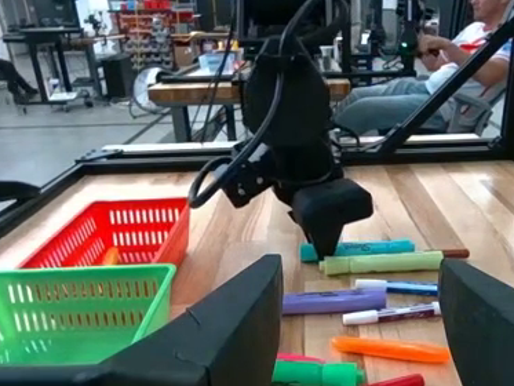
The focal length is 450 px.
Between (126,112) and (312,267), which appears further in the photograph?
(126,112)

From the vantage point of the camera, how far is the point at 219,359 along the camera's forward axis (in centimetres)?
6.1

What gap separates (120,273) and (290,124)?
17.5cm

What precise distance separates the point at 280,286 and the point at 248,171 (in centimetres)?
31.1

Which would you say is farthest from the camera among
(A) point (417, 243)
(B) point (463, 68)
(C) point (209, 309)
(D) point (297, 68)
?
(B) point (463, 68)

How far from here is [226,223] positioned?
584 mm

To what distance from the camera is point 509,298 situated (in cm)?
7.5

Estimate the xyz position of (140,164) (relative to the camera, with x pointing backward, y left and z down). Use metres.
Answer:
(-0.803, 0.195, -0.047)

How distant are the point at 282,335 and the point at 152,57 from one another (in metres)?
4.714

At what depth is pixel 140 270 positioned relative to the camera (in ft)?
1.194

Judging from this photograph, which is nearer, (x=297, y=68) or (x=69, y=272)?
(x=297, y=68)

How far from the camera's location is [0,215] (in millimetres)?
621

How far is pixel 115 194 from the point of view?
711 mm

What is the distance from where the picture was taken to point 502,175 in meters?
0.656

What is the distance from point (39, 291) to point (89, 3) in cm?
494.3

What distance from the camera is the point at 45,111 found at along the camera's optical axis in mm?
5599

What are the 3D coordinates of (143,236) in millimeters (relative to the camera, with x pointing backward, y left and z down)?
(-527, 124, 49)
